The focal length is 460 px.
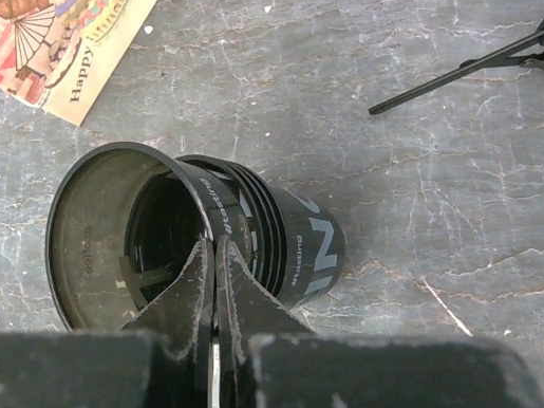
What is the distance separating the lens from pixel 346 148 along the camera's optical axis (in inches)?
12.47

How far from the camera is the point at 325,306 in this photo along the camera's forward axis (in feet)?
1.003

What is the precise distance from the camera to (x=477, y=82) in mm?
306

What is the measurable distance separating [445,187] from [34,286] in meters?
0.314

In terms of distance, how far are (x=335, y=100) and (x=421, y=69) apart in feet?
0.194

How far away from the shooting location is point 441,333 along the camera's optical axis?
291mm

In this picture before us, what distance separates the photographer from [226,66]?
0.342 metres

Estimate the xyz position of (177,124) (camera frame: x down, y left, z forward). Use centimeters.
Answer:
(-6.1, 7.3, 34.4)

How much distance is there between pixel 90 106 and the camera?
0.359 m

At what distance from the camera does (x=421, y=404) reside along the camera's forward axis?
3.2cm

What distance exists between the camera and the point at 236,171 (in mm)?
188

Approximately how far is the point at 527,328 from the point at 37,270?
1.134 feet

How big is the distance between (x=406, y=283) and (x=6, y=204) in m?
0.320

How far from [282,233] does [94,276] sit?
8.3 centimetres

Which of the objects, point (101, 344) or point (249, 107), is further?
point (249, 107)

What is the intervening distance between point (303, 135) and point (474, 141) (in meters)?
0.108

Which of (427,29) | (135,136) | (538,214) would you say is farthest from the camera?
(135,136)

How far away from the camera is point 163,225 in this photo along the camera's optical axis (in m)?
0.203

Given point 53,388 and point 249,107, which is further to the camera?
point 249,107

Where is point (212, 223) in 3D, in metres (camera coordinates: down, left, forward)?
(0.006, 0.019, 0.146)

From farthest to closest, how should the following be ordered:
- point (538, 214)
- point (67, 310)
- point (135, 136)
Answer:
point (135, 136) → point (538, 214) → point (67, 310)

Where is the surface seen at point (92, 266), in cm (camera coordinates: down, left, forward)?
(2.7, 7.7, 18.9)
